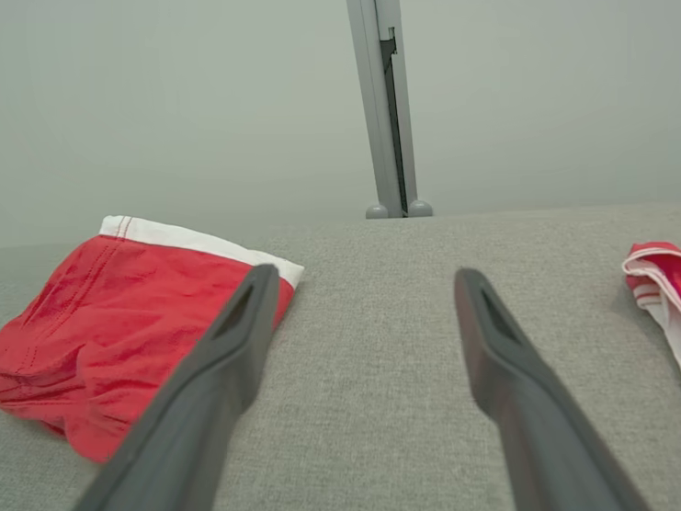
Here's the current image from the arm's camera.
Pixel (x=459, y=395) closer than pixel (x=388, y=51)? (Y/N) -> Y
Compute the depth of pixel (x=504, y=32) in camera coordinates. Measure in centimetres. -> 57.7 centimeters
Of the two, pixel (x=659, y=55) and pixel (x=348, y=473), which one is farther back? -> Pixel (x=659, y=55)
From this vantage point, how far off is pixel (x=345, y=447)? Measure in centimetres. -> 21.7 centimeters
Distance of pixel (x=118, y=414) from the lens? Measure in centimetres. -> 21.4 centimeters
